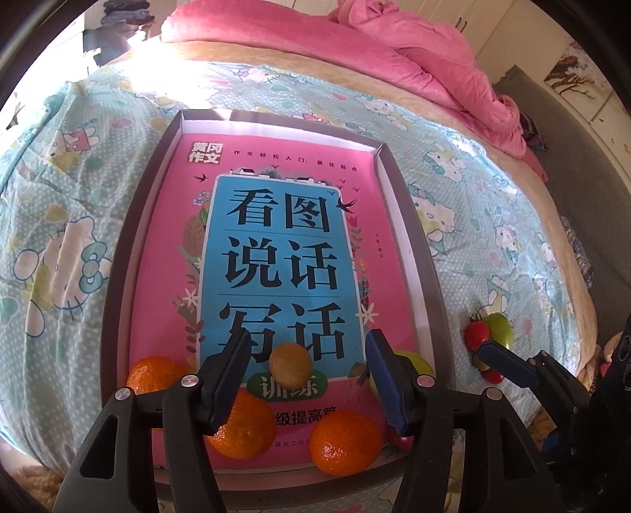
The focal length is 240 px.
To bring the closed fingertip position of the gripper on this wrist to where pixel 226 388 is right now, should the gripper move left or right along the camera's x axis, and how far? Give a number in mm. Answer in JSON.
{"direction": "left", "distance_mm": 32}

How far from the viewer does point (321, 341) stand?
157 millimetres

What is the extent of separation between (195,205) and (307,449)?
0.631 ft

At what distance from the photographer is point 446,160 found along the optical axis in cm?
35.7

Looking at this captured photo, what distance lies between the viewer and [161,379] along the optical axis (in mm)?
93

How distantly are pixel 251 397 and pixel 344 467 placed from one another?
6.3cm

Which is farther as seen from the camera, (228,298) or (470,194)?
(470,194)

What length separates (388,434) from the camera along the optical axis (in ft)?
0.453

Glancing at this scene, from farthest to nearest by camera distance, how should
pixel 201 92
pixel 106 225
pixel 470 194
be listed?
pixel 470 194, pixel 201 92, pixel 106 225

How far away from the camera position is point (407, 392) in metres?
0.072

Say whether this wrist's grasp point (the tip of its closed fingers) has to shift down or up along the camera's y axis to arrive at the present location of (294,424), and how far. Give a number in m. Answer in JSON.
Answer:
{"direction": "down", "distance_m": 0.062}

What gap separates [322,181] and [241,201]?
0.265 ft

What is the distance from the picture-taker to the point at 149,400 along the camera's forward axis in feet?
0.212

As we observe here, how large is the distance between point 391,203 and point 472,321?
0.157 metres

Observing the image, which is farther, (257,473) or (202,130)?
(202,130)

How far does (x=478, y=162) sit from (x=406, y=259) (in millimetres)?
461

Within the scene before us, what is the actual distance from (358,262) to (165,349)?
6.12 inches

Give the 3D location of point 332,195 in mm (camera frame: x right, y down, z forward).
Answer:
(20, -69, 216)

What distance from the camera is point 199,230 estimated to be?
16.4cm

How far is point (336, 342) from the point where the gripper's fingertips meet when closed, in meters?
0.037

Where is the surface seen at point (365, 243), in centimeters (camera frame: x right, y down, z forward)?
(4.7, -2.3, 20.4)

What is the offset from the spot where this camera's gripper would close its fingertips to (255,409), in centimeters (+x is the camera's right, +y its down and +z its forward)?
(-2.8, 3.6, -2.4)

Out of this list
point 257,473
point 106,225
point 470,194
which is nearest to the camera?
point 257,473

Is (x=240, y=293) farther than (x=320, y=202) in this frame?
No

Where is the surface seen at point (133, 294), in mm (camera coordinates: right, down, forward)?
(-117, 16, 130)

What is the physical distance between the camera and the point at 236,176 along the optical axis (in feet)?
0.637

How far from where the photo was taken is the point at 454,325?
0.210 metres
